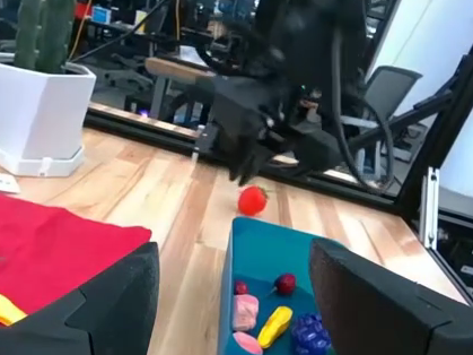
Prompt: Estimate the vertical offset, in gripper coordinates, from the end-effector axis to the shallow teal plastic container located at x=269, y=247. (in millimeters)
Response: It's 139 mm down in the gripper's frame.

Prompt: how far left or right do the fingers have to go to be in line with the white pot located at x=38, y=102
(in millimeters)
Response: 211 mm left, more or less.

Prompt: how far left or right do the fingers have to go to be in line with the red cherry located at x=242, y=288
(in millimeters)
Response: 31 mm right, more or less.

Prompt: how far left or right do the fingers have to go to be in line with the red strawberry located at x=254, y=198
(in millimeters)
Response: 70 mm right, more or less.

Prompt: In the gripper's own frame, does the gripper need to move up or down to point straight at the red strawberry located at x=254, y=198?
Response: Go down.

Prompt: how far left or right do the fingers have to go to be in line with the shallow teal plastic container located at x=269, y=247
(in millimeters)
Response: 66 mm right, more or less.

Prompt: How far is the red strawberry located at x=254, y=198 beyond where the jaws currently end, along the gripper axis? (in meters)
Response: 0.411 m along the approach axis.

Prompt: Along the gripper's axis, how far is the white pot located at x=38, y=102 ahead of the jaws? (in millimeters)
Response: 366 mm.

